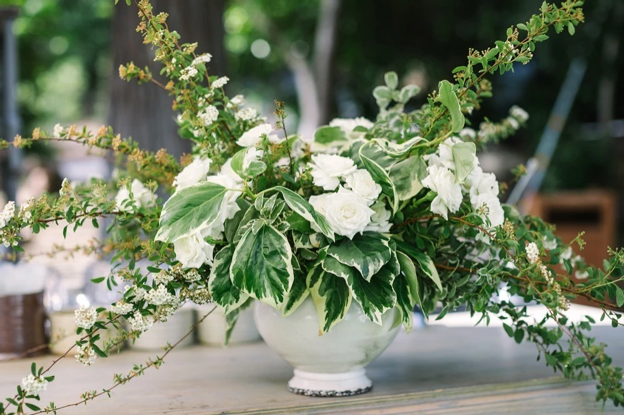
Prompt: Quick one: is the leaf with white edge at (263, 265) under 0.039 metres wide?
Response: No

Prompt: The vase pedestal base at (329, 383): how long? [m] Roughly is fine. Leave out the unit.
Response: 0.1

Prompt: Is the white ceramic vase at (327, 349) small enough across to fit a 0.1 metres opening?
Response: No

